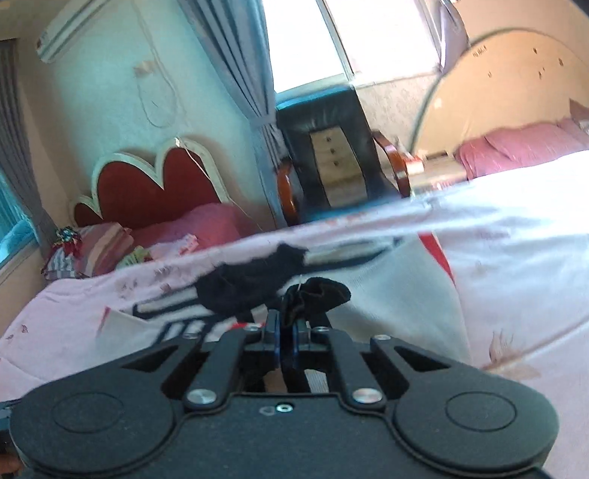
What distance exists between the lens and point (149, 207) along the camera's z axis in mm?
1709

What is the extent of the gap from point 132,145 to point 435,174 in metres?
1.866

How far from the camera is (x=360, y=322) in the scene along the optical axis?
0.780ft

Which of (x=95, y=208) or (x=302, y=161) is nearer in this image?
(x=302, y=161)

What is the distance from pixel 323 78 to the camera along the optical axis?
1391 mm

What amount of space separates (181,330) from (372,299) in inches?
9.24

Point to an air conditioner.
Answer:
(72, 26)

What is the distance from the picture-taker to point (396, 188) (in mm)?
1214

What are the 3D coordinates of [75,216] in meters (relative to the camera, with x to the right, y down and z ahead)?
(-1.789, -0.211, 1.784)

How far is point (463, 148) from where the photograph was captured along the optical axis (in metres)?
1.348

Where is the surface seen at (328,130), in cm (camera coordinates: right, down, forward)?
(17.9, -56.8, 137.8)

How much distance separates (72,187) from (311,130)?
6.505ft

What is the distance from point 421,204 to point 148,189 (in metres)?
1.740

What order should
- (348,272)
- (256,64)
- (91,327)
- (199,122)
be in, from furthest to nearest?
(199,122), (256,64), (91,327), (348,272)

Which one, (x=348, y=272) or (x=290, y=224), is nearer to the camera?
(x=348, y=272)

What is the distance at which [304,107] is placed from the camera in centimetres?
134.3

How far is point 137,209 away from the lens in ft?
5.641

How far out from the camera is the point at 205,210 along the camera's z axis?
5.269 feet
